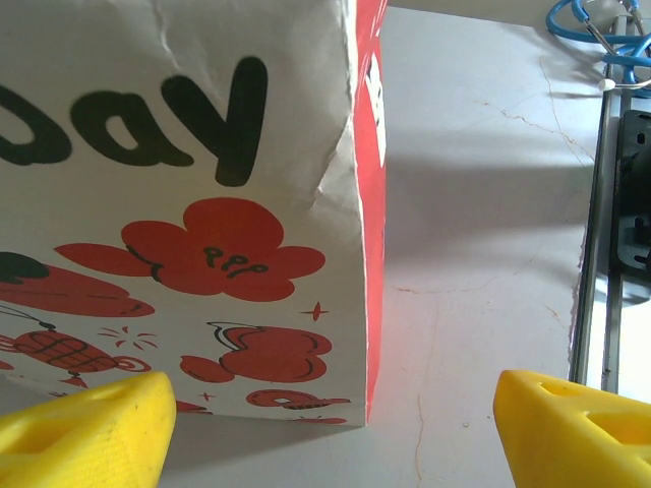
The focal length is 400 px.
**Question:** Depth reading at the point at <502, 229>?
**Answer:** 13.2 inches or so.

**Question:** I want to know how far the point at <482, 275> is from the camera.
**Answer:** About 12.2 inches.

**Question:** is the point at <187, 254> further away than 8 inches from cam
(Y/N)
**Answer:** N.

**Question:** please estimate depth for the point at <623, 327>
**Answer:** Looks like 11.0 inches.

**Question:** Which lies at a shorter distance from the camera: the point at <279, 160> or the point at <403, 304>?
**Answer:** Pretty sure it's the point at <279, 160>.

**Question:** Give the 3D distance separating the point at <187, 254> and the point at <279, 160>.
**Answer:** About 1.4 inches, straight-line.

